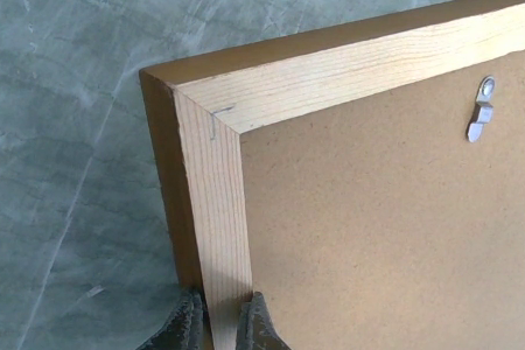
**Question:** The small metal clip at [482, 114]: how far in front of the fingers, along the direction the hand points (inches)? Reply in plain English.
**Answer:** The approach depth from the fingertips to the small metal clip at [482, 114] is about 2.6 inches.

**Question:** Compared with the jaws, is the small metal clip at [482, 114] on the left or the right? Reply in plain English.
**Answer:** Relative to my fingers, the small metal clip at [482, 114] is on my right.

